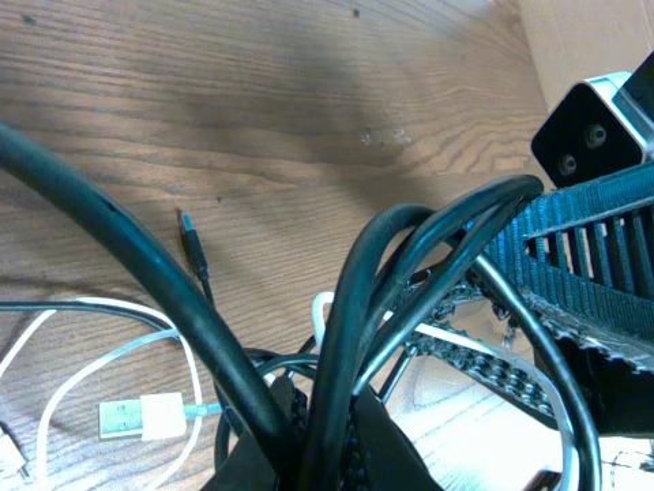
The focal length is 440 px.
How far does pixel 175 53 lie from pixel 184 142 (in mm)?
70

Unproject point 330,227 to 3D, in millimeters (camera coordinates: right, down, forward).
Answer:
(3, -16, 394)

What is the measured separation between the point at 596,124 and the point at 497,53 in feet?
2.134

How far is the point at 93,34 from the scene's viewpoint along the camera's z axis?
0.287 metres

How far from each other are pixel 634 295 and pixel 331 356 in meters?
0.074

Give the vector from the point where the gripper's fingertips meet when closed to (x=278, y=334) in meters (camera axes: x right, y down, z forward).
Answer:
(-0.034, 0.034, 0.240)

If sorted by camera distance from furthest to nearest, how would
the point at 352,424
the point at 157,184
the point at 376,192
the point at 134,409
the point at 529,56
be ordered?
the point at 529,56 → the point at 376,192 → the point at 157,184 → the point at 134,409 → the point at 352,424

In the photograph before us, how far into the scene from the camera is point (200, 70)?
33.7 cm

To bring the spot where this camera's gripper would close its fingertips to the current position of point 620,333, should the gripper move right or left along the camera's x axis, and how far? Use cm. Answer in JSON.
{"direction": "right", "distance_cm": 6.5}

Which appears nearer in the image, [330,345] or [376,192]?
[330,345]

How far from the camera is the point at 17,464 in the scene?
0.711 feet

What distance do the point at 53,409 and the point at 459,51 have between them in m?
0.647

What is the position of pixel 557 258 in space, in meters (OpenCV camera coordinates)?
(0.056, 0.003, 0.108)

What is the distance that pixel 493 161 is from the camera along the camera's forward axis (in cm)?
63.8

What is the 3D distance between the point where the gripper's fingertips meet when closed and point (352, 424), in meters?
0.024

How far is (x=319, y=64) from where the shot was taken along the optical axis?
0.429 m

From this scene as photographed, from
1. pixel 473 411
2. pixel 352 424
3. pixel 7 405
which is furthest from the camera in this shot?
pixel 473 411

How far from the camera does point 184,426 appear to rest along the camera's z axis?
0.904 ft

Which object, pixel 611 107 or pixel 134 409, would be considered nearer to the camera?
pixel 611 107

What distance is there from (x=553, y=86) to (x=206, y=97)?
714 millimetres

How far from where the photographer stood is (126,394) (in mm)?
256

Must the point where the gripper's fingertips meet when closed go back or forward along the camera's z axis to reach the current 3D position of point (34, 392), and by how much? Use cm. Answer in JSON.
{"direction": "forward", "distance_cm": 13.2}

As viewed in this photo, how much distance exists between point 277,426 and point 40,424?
223 mm

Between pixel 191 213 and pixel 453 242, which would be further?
pixel 191 213

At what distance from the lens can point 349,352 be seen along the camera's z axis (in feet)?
0.257

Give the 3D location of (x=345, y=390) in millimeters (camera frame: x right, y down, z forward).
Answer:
(3, 25, 75)

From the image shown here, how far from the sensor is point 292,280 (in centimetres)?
35.4
